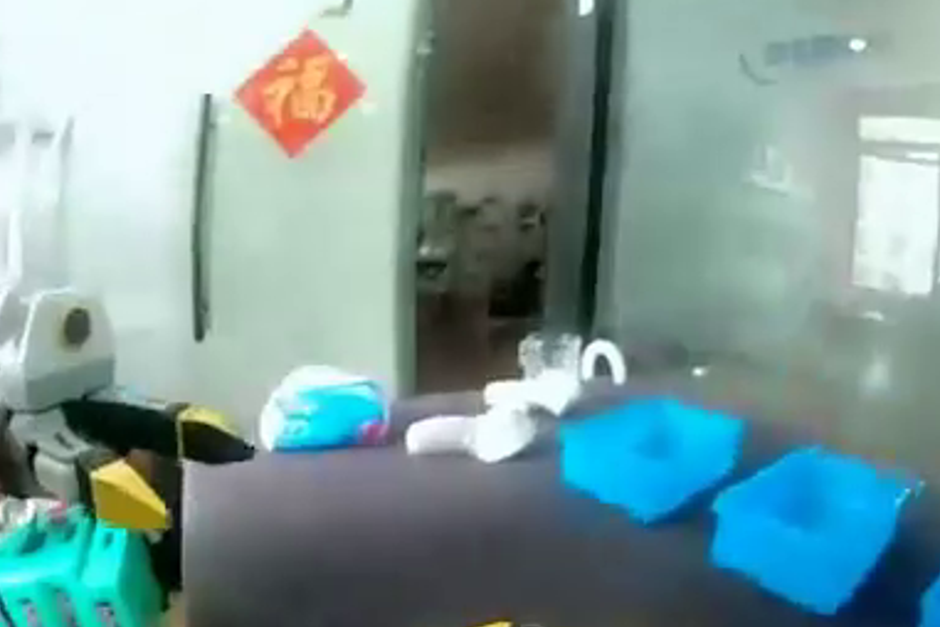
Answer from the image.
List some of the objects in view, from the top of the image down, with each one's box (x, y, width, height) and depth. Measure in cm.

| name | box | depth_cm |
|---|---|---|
| blue and white package | [259, 365, 131, 87] | 53.6 |
| blue plastic bin | [560, 397, 185, 126] | 51.0 |
| blue plastic bin | [711, 447, 209, 168] | 42.2 |

